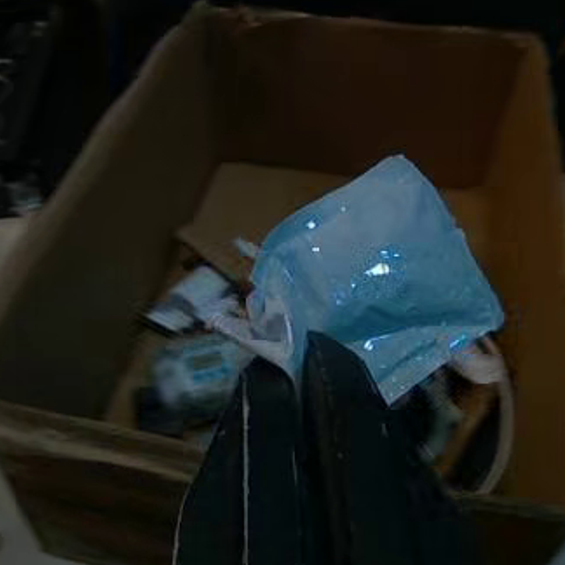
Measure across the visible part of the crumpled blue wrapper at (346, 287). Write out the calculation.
Real size ≈ 4.1 cm
Endpoints: (294, 212), (415, 385)
Size in the image = √((415 − 294)² + (385 − 212)²) = 211 px
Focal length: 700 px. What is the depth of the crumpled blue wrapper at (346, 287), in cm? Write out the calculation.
Distance from the camera = focal length × real size ÷ size in the image = 700 × 4.1 ÷ 211 = 13.6 cm
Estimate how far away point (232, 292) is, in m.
0.59
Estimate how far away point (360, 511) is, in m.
0.07
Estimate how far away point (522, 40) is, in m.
0.59
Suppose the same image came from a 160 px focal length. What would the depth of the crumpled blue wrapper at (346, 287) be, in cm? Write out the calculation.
Distance from the camera = focal length × real size ÷ size in the image = 160 × 4.1 ÷ 211 = 3.1 cm
